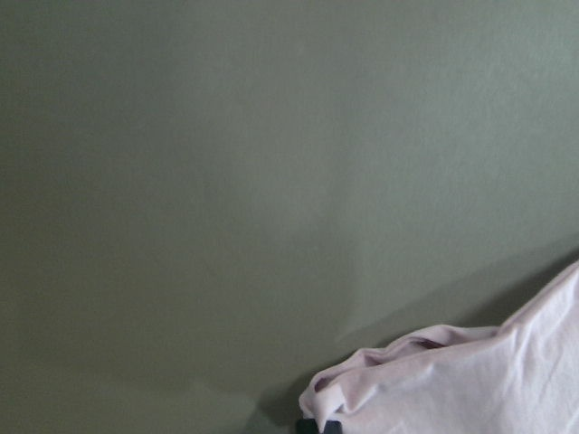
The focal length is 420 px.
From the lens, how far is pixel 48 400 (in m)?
0.167

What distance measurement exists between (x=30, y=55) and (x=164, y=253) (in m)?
0.094

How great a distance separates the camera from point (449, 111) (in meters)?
0.191

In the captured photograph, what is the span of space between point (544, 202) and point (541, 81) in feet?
0.190

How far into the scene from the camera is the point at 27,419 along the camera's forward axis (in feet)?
0.543

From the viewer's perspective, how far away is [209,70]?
174 millimetres

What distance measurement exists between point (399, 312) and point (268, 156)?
0.298ft

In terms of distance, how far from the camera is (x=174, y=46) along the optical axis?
0.173m

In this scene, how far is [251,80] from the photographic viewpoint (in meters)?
0.177

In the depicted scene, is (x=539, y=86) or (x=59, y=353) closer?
(x=59, y=353)

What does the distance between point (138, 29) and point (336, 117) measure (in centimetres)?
8.8

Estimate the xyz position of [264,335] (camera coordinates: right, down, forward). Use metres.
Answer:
(-0.011, 0.050, 0.180)

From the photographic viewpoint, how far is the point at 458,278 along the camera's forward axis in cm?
19.4

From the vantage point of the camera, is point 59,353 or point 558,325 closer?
point 59,353

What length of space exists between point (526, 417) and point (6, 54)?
26.8cm

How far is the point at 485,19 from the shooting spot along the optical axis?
0.194 metres

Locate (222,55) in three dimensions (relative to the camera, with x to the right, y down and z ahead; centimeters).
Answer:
(-2.8, -6.8, 17.5)

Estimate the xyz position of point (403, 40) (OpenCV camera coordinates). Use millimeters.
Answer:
(51, -80, 187)

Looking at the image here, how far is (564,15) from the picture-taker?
0.201 m

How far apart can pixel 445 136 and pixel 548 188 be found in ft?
0.196
